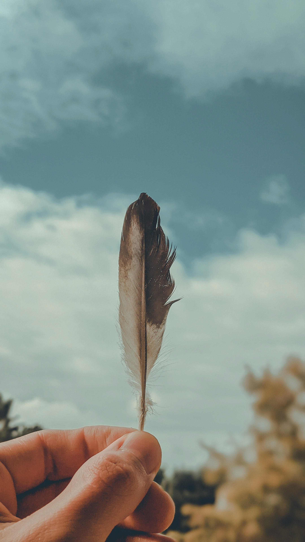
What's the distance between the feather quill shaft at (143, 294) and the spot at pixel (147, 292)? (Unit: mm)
2 millimetres
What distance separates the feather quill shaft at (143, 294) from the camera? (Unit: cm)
Somewhere near 18.4 centimetres.
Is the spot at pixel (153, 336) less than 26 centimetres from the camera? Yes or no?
yes
